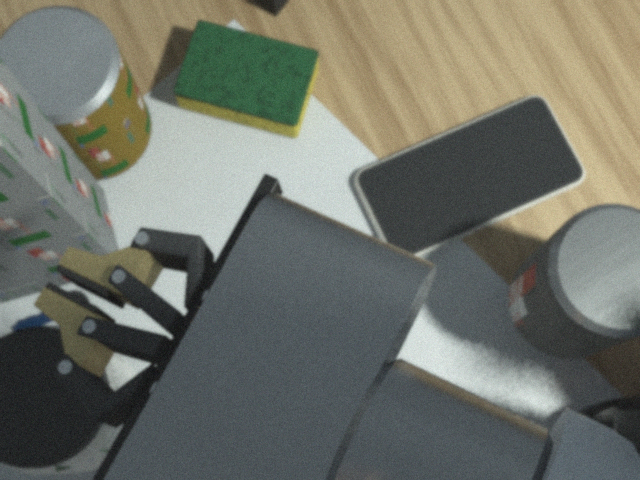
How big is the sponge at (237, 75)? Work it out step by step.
True span: about 8.8 cm
Edges: (183, 61), (310, 95)
Apparent span = sqrt((310 - 183)^2 + (95 - 61)^2) = 131 px
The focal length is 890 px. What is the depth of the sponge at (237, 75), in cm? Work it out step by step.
Distance = focal length * true span / apparent span = 890 * 8.8 / 131 = 59.8 cm
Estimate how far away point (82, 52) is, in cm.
50.2
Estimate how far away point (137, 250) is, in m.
0.302
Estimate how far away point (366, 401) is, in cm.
26.2
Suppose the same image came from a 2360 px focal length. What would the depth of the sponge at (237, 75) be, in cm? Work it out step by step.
Distance = focal length * true span / apparent span = 2360 * 8.8 / 131 = 158.5 cm
